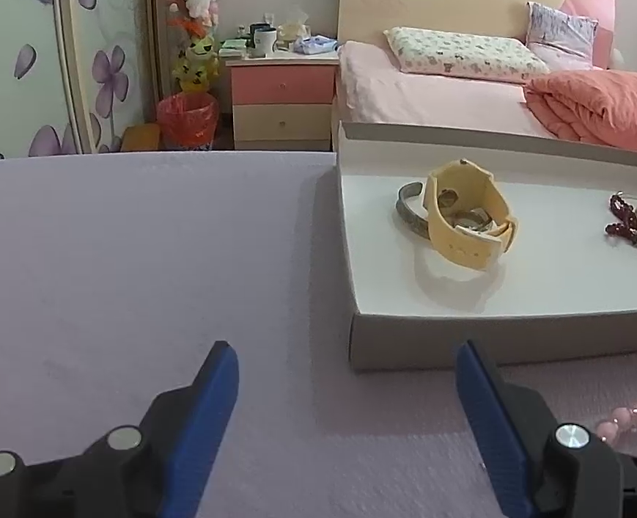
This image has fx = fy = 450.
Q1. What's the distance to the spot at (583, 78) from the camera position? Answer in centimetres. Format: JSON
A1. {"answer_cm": 110.4}

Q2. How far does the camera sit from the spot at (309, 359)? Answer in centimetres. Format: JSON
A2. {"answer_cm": 19.8}

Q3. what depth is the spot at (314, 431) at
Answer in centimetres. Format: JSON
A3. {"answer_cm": 17.0}

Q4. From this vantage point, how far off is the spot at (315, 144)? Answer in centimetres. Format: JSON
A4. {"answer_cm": 191.8}

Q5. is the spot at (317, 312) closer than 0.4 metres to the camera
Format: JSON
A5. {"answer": true}

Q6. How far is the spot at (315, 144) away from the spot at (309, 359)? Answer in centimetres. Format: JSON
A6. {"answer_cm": 180.2}

